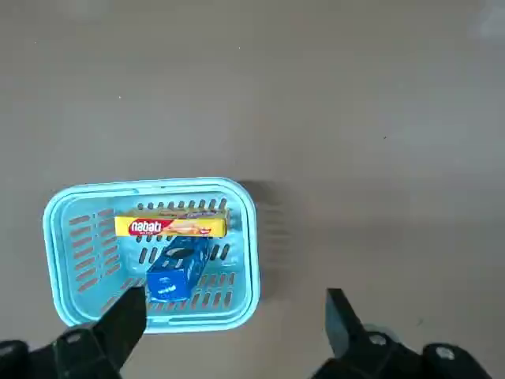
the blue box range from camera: 46.2 cm
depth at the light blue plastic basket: 53.8 cm
